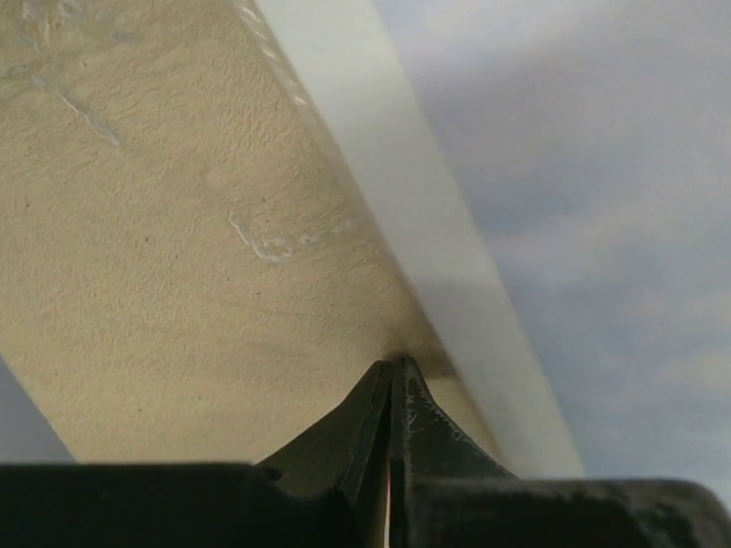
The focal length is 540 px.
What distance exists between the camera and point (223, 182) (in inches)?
5.39

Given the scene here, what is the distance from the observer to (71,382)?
0.189 metres

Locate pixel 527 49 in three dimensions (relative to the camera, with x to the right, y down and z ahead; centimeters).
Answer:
(3.3, -4.5, 10.5)

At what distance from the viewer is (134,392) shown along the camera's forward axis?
183 mm

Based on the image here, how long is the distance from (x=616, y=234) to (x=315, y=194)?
0.235 ft

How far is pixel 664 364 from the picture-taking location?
5.05 inches

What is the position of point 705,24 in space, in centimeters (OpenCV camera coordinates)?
(6.4, -4.7, 9.4)

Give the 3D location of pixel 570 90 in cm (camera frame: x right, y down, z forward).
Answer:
(4.2, -3.8, 10.6)

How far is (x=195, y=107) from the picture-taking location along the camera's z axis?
129mm

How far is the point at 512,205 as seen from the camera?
0.121 m

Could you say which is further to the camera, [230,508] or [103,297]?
[103,297]

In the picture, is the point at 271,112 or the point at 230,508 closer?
the point at 230,508

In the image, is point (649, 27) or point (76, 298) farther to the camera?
point (76, 298)

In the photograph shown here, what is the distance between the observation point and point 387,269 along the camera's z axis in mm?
137

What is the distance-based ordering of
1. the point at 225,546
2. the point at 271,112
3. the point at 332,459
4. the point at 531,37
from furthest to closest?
the point at 271,112 → the point at 531,37 → the point at 332,459 → the point at 225,546

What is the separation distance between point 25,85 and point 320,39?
76 millimetres

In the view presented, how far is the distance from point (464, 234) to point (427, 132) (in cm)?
2.6

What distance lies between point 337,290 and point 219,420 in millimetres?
70

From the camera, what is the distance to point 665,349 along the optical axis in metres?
0.126

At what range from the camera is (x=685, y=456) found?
0.456ft

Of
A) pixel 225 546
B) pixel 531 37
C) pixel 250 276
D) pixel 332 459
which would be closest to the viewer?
pixel 225 546

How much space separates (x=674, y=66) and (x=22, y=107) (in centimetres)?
15.1
